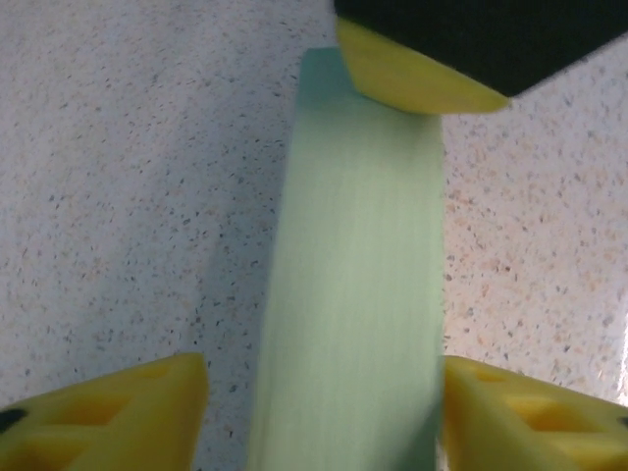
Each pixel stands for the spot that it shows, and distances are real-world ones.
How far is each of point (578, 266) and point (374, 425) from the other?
0.146 m

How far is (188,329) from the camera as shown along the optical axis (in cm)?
20.2

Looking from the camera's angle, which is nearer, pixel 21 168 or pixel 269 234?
pixel 269 234

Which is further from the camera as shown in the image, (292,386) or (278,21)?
(278,21)

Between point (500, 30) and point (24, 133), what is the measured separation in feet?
1.096

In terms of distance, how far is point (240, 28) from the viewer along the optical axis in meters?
0.271

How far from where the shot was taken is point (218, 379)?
0.190 metres

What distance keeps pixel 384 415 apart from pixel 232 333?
131mm

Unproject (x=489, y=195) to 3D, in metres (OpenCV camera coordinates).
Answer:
(0.089, -0.020, 0.192)

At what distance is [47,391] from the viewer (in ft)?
0.678

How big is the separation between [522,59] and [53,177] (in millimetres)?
292

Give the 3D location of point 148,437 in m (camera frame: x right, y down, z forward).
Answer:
(-0.029, 0.035, 0.066)

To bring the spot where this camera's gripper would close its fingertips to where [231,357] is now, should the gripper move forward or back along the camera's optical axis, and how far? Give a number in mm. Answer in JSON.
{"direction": "forward", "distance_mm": 99}

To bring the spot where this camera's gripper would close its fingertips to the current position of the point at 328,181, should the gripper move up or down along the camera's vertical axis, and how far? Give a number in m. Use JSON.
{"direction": "up", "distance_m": 0.048}

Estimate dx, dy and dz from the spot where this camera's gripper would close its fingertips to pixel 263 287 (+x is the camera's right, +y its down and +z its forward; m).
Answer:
(-0.028, -0.006, 0.108)

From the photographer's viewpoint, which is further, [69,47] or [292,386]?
[69,47]

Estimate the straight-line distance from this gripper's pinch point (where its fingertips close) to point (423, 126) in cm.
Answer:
6.8

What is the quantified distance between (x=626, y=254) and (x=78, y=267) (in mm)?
291

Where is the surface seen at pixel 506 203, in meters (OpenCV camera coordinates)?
(0.096, -0.016, 0.189)

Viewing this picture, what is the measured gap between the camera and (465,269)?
0.183 meters

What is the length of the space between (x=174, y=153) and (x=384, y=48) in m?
0.206

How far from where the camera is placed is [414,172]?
0.094 m

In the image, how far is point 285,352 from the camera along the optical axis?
8.6 cm

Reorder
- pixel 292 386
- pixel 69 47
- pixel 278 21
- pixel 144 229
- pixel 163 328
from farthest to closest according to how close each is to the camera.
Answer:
pixel 69 47
pixel 278 21
pixel 144 229
pixel 163 328
pixel 292 386

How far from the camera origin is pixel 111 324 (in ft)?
0.697

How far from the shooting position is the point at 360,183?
96 mm

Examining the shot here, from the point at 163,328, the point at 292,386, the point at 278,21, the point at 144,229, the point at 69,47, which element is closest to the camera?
the point at 292,386
